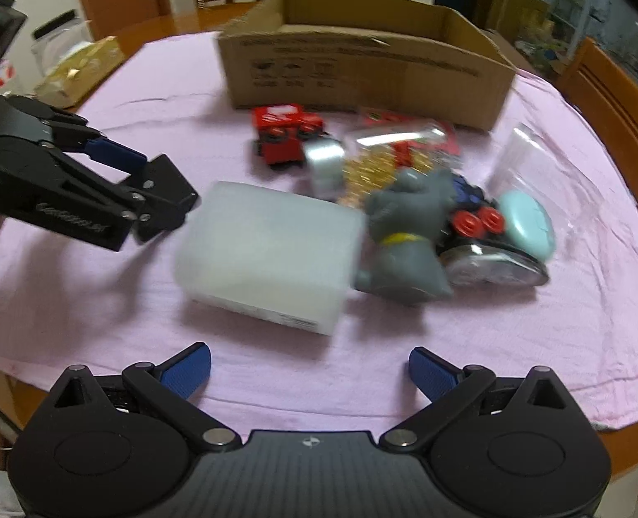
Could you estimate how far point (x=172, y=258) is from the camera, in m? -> 0.176 m
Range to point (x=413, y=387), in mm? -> 142 mm
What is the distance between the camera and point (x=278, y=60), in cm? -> 20.8 cm
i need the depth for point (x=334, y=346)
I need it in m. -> 0.153 m
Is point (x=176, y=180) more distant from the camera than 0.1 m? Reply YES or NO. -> YES
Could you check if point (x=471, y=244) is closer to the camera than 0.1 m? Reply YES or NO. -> NO
